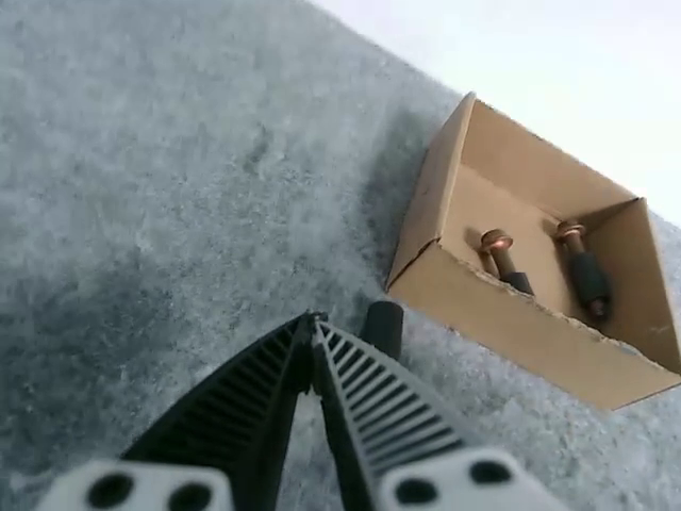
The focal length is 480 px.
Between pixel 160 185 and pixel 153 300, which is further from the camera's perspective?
pixel 160 185

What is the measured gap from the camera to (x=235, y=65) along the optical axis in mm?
330

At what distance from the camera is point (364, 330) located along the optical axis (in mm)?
232

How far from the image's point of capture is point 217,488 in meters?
0.071

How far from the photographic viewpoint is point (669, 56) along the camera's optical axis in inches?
14.40

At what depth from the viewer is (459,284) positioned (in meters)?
0.236

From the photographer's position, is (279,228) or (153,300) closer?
(153,300)

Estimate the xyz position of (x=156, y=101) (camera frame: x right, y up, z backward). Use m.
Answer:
(-0.107, 0.089, -0.278)

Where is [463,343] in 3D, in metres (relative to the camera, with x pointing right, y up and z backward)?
(0.066, -0.048, -0.261)

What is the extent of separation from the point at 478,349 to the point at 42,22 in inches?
12.36

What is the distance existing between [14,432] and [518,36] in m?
0.413

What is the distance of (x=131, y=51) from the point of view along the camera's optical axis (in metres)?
0.297

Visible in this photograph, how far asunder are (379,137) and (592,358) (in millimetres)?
198

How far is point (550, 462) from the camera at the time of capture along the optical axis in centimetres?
23.6

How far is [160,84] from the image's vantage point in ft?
0.946

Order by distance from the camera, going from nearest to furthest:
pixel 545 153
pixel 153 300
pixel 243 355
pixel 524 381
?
pixel 243 355, pixel 153 300, pixel 524 381, pixel 545 153

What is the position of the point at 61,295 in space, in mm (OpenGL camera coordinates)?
(-112, -16, -191)

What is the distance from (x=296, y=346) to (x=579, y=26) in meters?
0.376

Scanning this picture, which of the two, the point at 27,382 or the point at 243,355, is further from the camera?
the point at 27,382

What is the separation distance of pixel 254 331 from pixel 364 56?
11.27 inches

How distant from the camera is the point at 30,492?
15.1 centimetres

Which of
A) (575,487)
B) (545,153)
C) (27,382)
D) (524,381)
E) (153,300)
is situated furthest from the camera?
(545,153)

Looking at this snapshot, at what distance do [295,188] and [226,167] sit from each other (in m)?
0.041
